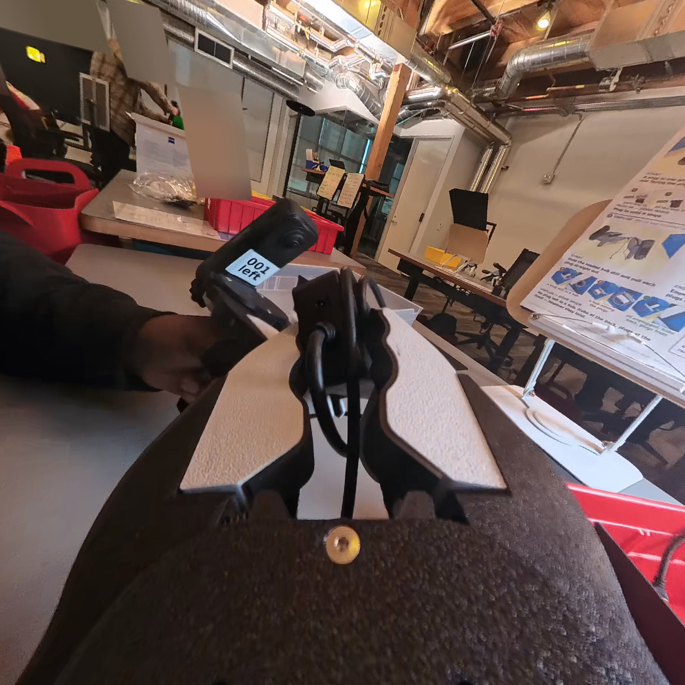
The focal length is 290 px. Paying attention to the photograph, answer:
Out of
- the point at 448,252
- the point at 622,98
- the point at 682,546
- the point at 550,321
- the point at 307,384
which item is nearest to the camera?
the point at 307,384

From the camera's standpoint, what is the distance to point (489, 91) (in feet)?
12.217

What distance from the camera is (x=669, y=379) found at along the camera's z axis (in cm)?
33.6

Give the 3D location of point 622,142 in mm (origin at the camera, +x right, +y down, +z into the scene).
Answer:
(3375, -2412, 3480)

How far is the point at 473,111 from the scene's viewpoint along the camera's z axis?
3.917 metres

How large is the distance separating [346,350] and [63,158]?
416.5 cm

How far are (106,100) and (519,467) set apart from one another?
10.466 feet

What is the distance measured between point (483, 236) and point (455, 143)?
3.792m

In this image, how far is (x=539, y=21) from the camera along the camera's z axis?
3.157 m

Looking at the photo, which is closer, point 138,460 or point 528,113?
point 138,460

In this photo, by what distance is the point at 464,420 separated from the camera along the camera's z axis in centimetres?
7.7

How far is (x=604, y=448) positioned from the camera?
45.0 cm

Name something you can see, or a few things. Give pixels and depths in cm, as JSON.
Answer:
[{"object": "printed instruction sheet", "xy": [613, 296], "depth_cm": 41.5}, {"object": "dark sleeve", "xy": [85, 335], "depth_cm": 26.1}]

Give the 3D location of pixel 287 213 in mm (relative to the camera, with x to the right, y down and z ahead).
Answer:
(-42, -99, 223)

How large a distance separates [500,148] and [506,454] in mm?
5995

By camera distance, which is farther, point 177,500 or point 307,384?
point 307,384

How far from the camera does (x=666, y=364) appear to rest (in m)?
0.354

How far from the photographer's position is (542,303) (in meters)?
0.475
